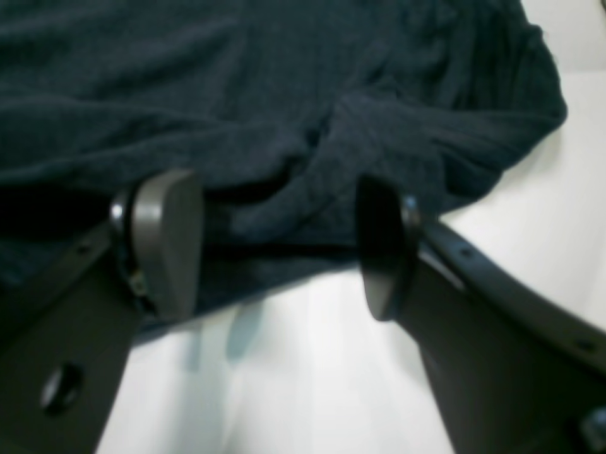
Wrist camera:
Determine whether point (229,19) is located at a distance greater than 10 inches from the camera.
no
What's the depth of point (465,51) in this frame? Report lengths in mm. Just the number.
205
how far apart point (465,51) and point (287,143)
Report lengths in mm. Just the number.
141
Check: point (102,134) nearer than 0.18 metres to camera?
yes
